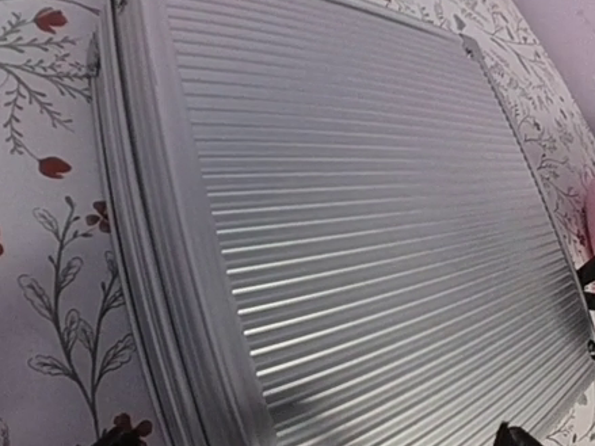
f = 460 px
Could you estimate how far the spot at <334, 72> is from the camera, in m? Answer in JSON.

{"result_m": 0.159}

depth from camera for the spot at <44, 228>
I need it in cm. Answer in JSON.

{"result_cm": 14.3}

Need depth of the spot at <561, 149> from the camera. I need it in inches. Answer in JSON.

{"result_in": 17.8}

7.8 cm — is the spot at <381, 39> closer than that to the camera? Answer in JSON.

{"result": false}

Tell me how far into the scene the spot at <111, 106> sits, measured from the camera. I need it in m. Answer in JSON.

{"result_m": 0.140}

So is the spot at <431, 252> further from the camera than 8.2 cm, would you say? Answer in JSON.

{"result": true}

